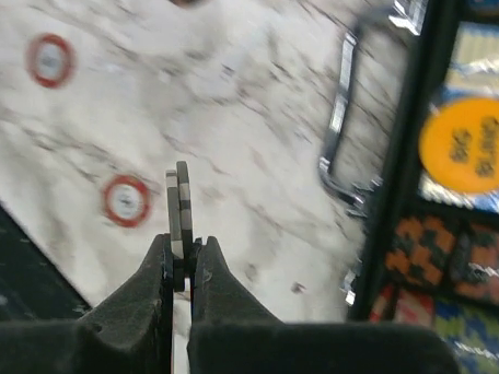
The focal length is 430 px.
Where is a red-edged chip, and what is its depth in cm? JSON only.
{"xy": [126, 194], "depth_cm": 32.2}
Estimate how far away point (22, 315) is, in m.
0.373
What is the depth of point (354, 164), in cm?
26.8
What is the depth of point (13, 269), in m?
0.369
